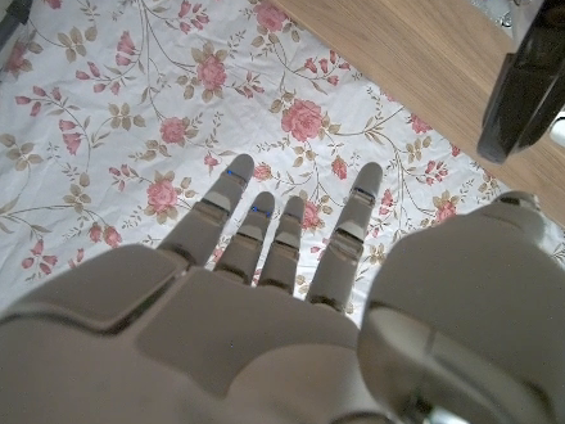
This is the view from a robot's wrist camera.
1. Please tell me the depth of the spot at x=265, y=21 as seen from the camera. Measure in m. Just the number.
0.579
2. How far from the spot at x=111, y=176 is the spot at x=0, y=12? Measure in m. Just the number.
0.305
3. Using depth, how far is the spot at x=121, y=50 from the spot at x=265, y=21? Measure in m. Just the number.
0.271
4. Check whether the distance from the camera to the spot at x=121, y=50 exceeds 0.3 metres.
yes
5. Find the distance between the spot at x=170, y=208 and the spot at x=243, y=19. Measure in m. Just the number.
0.369
